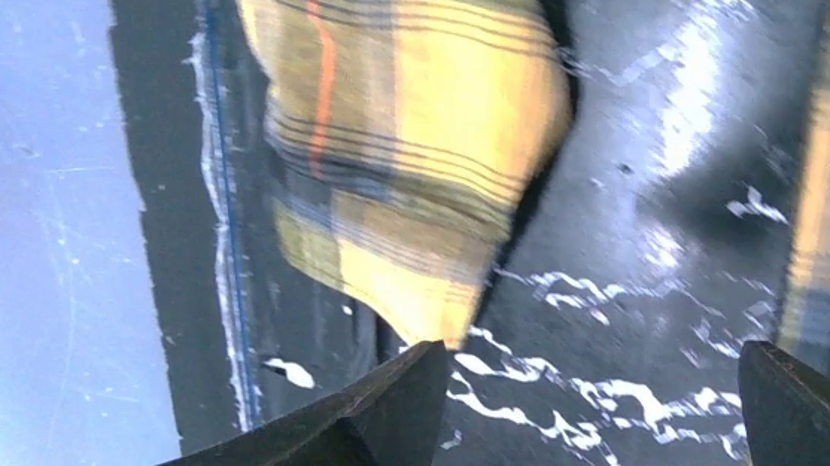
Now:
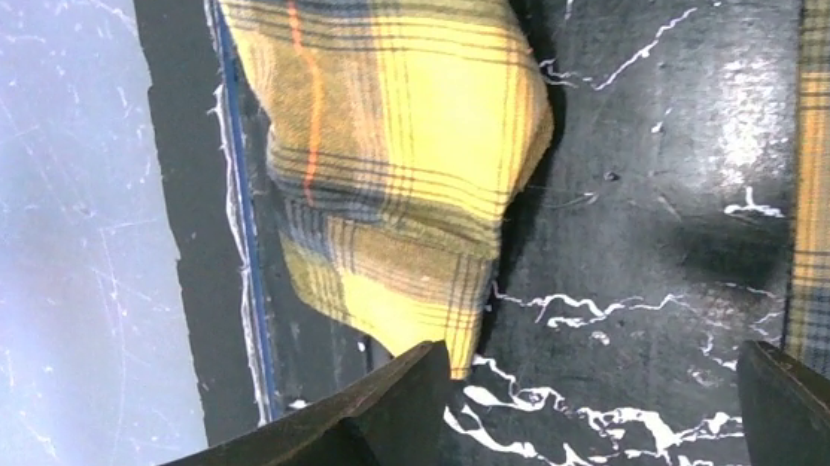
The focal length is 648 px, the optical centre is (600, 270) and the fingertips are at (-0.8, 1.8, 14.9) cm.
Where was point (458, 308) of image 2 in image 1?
[461, 283]
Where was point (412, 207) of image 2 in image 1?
[422, 185]
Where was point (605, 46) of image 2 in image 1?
[626, 42]
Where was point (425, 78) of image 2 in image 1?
[446, 60]
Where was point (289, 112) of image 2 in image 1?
[297, 82]
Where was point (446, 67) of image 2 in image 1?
[468, 52]
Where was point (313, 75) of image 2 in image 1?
[325, 46]
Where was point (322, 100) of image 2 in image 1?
[333, 72]
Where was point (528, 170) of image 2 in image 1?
[542, 157]
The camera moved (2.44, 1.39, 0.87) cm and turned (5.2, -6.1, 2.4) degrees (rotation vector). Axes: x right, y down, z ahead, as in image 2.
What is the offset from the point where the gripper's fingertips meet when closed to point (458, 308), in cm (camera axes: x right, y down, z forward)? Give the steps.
Match in image 1: (461, 283)
Lens distortion: small
Without the rotation = (461, 283) rotated by (-5.2, 6.1, -2.4) degrees = (533, 346)
Shift in x = 533 - 458 = 75 px
Pixels from centre = 533 - 600 = -67 px
Depth = (focal length · move right - pixels from centre · move ahead) / shift = (648 · 2.44 - (-67) · 0.87) / 75 = (1581.12 - (-58.29)) / 75 = 1639.41 / 75 = 21.9 cm
Right of the camera = (x - centre x) · depth / focal length = (458 - 600) · 21.9 / 648 = -4.8 cm
Down from the camera = (y - centre y) · depth / focal length = (308 - 270) · 21.9 / 648 = 1.3 cm
Offset = (right, down, depth) - fingertips = (-4.8, 1.3, 21.9) - (-0.8, 1.8, 14.9) = (-4.0, -0.5, 7.0) cm
Would the fingertips close on that exact spot? no
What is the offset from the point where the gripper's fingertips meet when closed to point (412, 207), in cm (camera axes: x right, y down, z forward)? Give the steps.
Match in image 1: (422, 185)
Lens distortion: small
Without the rotation = (422, 185) rotated by (-5.2, 6.1, -2.4) degrees = (493, 251)
Shift in x = 493 - 412 = 81 px
Pixels from centre = 493 - 600 = -107 px
Depth = (focal length · move right - pixels from centre · move ahead) / shift = (648 · 2.44 - (-107) · 0.87) / 81 = (1581.12 - (-93.09)) / 81 = 1674.21 / 81 = 20.7 cm
Right of the camera = (x - centre x) · depth / focal length = (412 - 600) · 20.7 / 648 = -6.0 cm
Down from the camera = (y - centre y) · depth / focal length = (207 - 270) · 20.7 / 648 = -2.0 cm
Offset = (right, down, depth) - fingertips = (-6.0, -2.0, 20.7) - (-0.8, 1.8, 14.9) = (-5.2, -3.8, 5.8) cm
Would the fingertips close on that exact spot? no
